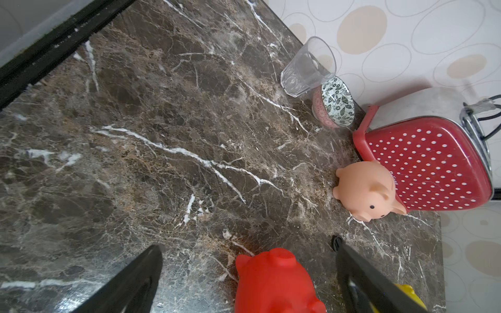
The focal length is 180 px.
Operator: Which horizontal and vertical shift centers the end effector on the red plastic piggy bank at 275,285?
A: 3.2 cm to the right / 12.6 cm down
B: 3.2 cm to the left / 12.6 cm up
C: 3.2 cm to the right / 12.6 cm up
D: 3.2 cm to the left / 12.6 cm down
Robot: A
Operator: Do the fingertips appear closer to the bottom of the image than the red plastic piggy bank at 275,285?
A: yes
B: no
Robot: B
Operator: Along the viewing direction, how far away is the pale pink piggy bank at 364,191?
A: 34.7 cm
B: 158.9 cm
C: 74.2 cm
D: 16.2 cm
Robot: A
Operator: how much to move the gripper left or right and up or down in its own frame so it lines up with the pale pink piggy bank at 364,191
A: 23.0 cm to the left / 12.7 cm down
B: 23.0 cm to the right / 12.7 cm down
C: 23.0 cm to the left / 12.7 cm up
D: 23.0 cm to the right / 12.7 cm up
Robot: B
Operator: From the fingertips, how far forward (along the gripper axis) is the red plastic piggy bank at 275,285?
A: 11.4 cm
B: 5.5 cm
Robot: B
